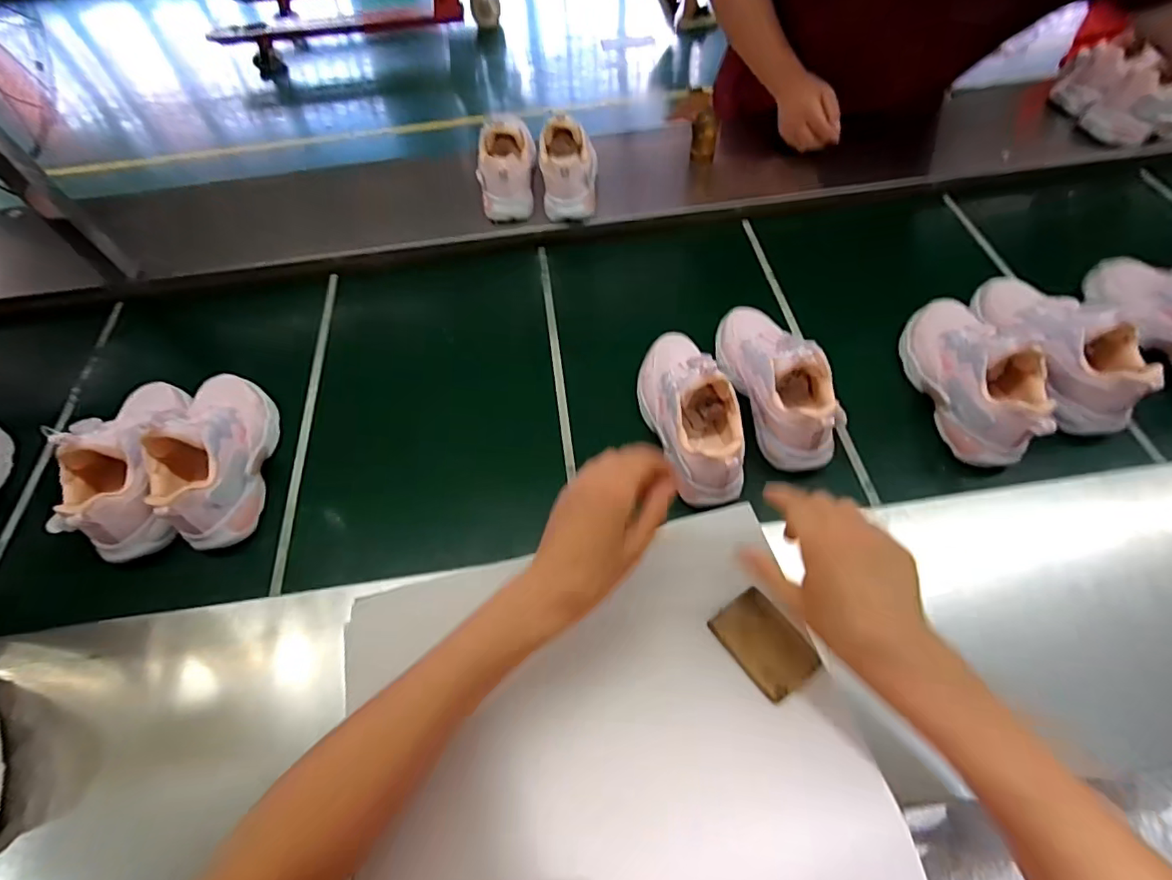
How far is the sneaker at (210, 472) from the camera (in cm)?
57.3
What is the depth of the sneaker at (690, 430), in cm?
56.7
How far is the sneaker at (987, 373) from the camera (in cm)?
56.8
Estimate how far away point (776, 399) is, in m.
0.541
